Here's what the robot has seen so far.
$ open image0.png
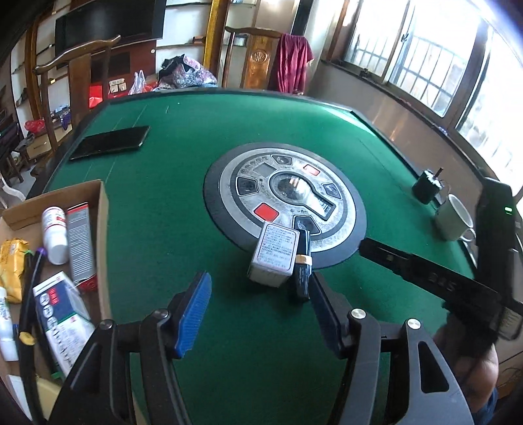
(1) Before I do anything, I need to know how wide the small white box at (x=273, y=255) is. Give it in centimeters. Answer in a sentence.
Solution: The small white box at (x=273, y=255) is approximately 3.4 cm in width.
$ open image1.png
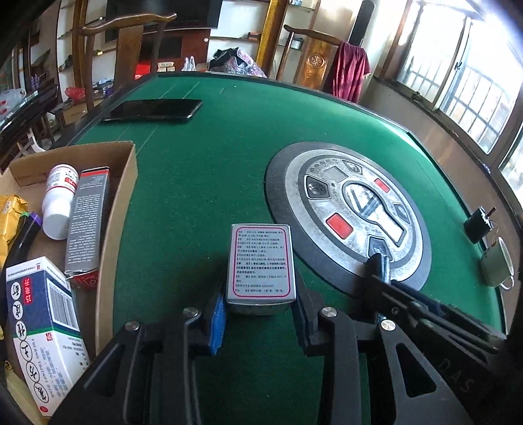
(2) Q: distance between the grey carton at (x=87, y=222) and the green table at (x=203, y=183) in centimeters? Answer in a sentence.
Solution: distance from the grey carton at (x=87, y=222) to the green table at (x=203, y=183) is roughly 10.5 cm
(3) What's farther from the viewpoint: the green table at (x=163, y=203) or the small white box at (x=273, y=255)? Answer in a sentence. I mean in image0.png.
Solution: Of the green table at (x=163, y=203) and the small white box at (x=273, y=255), the more distant from the viewpoint is the green table.
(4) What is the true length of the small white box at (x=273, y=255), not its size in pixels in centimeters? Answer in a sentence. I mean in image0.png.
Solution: At its longest, the small white box at (x=273, y=255) measures roughly 5.3 cm.
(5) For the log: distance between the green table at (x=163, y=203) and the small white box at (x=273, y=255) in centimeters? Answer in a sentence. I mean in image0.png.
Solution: The segment joining the green table at (x=163, y=203) and the small white box at (x=273, y=255) has a length of 14.0 cm.
